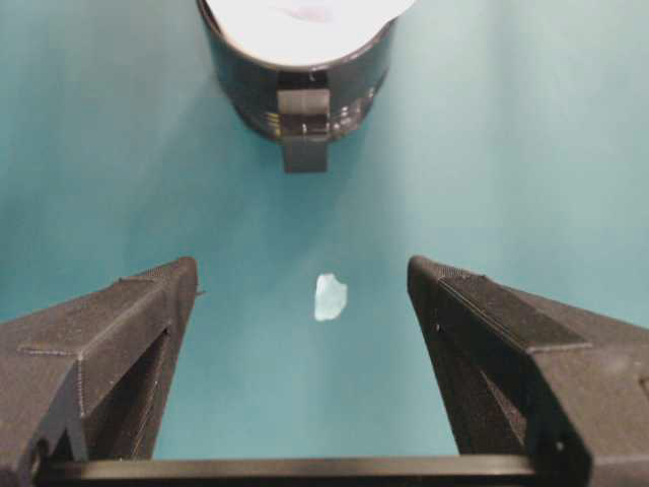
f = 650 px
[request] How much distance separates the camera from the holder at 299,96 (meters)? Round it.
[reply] Around 0.20 m.
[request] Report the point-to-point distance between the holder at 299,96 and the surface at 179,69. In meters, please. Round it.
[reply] approx 0.10 m
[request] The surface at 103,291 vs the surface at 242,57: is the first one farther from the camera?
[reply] no
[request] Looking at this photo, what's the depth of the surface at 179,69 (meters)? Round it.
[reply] 0.28 m, roughly.
